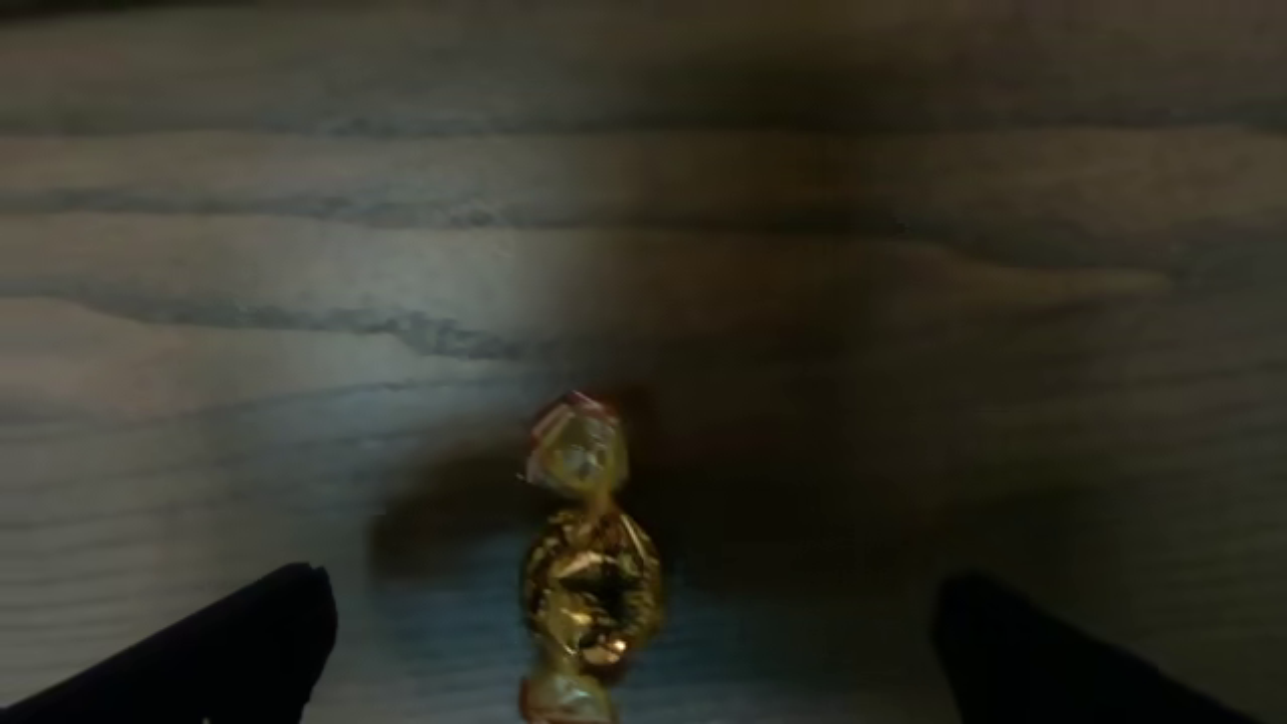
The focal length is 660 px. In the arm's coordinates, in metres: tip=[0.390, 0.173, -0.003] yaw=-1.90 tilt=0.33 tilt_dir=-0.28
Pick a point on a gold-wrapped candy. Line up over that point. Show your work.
Gold-wrapped candy: at (592, 570)
Going straight down, the gripper lands at: (641, 570)
Offset right in the picture ≈ -0.008 m
Offset up in the picture ≈ 0.001 m
Picture right, in the arm's axes = (cos(yaw), sin(yaw)) = (cos(-1.90), sin(-1.90)) = (-0.323, -0.946)
Picture up, in the arm's axes = (-sin(yaw), cos(yaw)) = (0.946, -0.323)
Move = offset right * picture right + offset up * picture up = -0.008 * (-0.323, -0.946) + 0.001 * (0.946, -0.323) = (0.004, 0.007) m
New position = tip + move = (0.390, 0.173) + (0.004, 0.007) = (0.394, 0.180) m
Length of the move = sqrt(0.004^2 + 0.007^2) = 0.008 m
Lined up before moving (within 0.02 m)? 0.008 < 0.02, so yes
